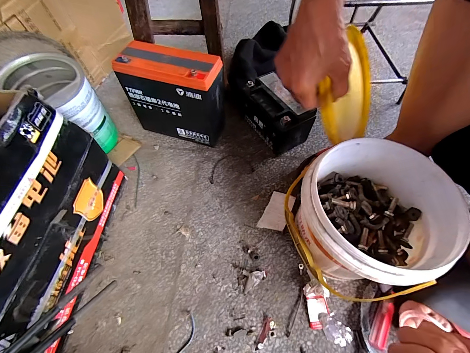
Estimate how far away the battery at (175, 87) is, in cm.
45.9
